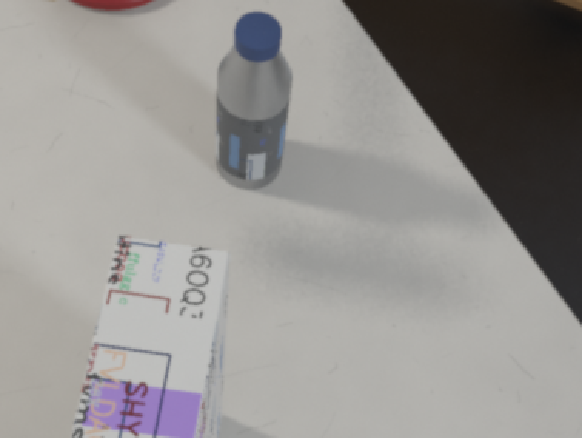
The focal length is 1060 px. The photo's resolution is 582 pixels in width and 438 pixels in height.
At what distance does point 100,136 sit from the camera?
32.15 inches

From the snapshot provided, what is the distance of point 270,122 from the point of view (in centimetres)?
72.7

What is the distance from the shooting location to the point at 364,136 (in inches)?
32.85

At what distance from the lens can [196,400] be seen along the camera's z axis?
1.519ft

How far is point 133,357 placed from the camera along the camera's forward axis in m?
0.47

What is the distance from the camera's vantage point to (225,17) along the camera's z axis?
0.88m

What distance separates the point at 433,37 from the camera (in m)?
1.87

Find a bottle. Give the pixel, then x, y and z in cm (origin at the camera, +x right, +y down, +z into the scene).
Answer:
(253, 104), at (-2.5, -7.5, 70.4)
